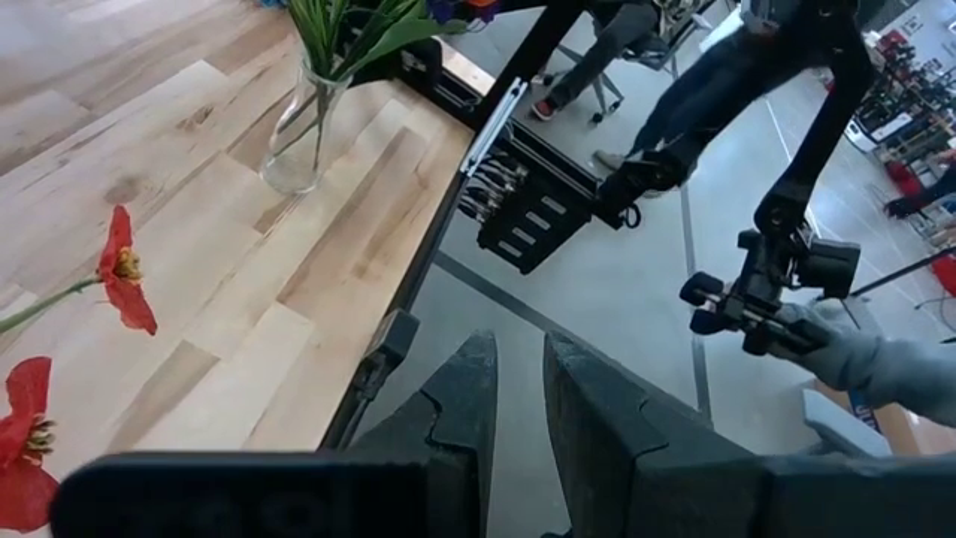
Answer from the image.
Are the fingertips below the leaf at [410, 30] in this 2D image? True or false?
true
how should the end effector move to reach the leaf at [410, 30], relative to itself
left 67 mm, up 105 mm, forward 321 mm
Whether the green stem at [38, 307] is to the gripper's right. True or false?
false
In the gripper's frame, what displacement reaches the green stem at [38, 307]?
left 325 mm, down 83 mm, forward 213 mm
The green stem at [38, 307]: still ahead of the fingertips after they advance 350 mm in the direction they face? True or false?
false
